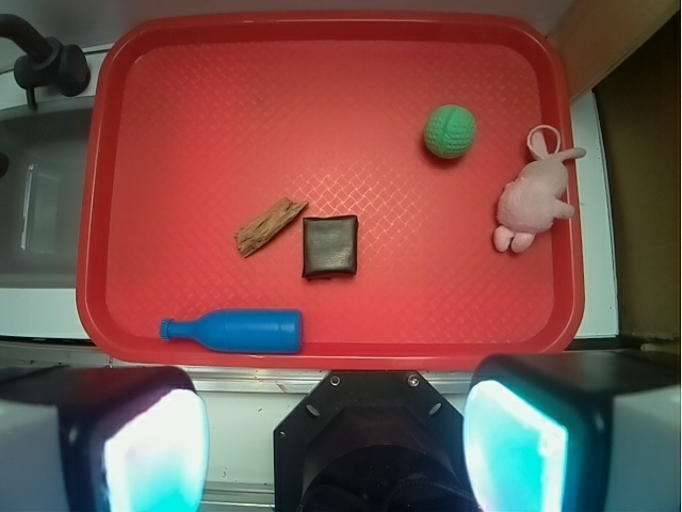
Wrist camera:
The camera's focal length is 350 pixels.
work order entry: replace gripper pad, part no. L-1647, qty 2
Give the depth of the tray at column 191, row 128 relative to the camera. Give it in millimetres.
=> 309
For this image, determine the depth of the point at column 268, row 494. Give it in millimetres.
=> 278
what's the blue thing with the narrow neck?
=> a toy-like blue bottle
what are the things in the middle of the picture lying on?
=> they're on a red plastic tray with a textured surface.
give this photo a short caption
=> assorted small items on a red tray
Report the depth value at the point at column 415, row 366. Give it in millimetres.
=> 267
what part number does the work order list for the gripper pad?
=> L-1647
